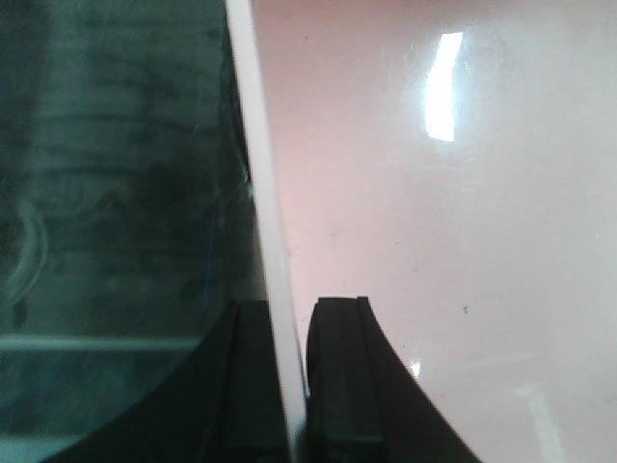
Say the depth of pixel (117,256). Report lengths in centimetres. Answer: 29.0
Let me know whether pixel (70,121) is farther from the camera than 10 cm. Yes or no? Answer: Yes.
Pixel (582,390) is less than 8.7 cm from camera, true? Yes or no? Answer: No.
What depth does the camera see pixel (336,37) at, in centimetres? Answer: 21.8
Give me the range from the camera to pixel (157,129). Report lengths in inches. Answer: 12.4
